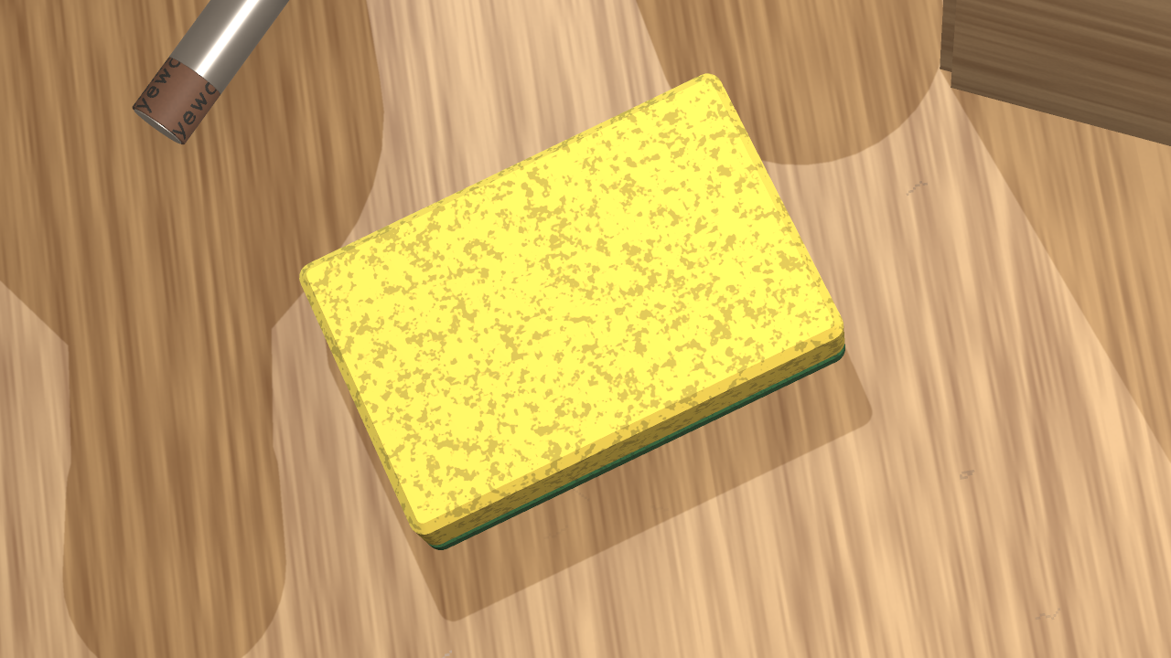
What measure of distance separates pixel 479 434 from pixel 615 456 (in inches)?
1.19

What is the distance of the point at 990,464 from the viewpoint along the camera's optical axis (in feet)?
1.847

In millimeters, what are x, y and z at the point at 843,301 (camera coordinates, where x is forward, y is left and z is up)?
(575, -56, 6)

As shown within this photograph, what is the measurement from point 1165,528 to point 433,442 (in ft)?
0.508

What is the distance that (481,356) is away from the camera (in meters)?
0.556

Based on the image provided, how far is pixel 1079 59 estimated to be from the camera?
541 millimetres

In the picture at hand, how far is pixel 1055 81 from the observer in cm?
55.9

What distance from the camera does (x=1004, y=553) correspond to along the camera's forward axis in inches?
21.98

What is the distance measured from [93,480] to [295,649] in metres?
0.060

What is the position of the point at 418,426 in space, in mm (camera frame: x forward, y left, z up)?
(554, 35, -20)

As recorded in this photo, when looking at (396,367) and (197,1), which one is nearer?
(396,367)

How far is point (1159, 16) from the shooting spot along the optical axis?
0.505 m

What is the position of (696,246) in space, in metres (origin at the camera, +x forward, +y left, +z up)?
(0.556, -0.023, 0.017)

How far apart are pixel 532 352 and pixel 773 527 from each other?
64 millimetres

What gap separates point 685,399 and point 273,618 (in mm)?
103

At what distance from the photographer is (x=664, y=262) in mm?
556

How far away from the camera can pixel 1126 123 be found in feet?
1.870

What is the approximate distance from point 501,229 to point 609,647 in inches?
3.62

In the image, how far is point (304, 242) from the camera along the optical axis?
592 mm

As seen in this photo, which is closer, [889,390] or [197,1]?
[889,390]
